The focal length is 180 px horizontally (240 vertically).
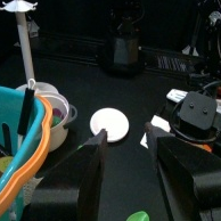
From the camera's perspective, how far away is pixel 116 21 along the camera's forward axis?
2.085 feet

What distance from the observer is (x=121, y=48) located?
64.9 cm

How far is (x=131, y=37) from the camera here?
639 millimetres

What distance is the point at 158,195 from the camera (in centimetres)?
36.9

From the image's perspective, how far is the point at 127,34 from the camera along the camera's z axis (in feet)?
2.093
